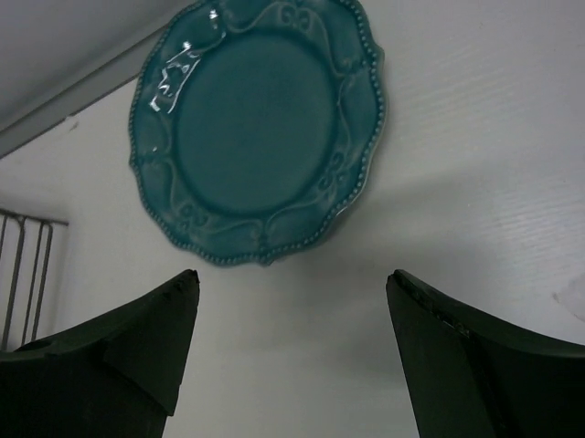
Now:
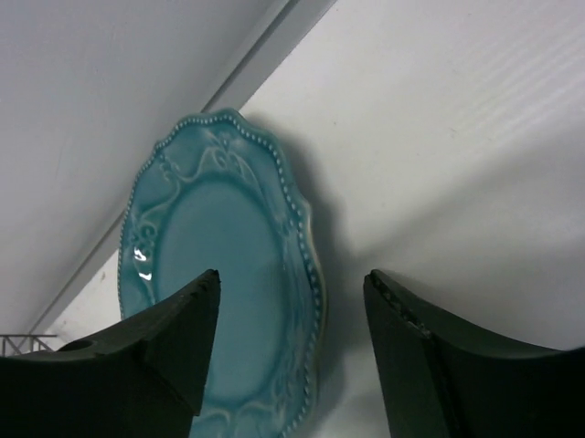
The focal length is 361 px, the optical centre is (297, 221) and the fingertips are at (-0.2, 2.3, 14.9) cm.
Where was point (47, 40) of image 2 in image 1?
out of view
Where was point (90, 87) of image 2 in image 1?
out of view
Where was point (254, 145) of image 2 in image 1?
[335, 4]
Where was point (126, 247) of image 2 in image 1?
[148, 84]
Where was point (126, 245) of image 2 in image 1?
[148, 81]
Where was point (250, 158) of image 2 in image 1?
[327, 14]
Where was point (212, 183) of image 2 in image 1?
[265, 37]
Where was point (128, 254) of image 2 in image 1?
[150, 90]
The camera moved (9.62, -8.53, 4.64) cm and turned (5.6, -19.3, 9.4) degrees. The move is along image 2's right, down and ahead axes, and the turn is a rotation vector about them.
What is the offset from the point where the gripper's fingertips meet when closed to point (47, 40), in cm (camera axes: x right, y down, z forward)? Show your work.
Match in image 1: out of view, so can't triangulate
Depth ≈ 21.2 cm
Right of the camera ≈ -14.9 cm
Down from the camera ≈ -10.8 cm
From the fingertips = (right, down, depth) - fingertips = (-14.9, -10.8, 21.2) - (-0.2, 2.3, 14.9) = (-14.7, -13.1, 6.3) cm
Between the fingers? no
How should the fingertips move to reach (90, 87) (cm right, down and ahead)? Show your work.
Match in image 1: out of view, so can't triangulate
Depth ≈ 24.9 cm
Right of the camera ≈ -14.5 cm
Down from the camera ≈ -9.4 cm
From the fingertips = (right, down, depth) - fingertips = (-14.5, -9.4, 24.9) - (-0.2, 2.3, 14.9) = (-14.3, -11.7, 10.0) cm
Between the fingers? no
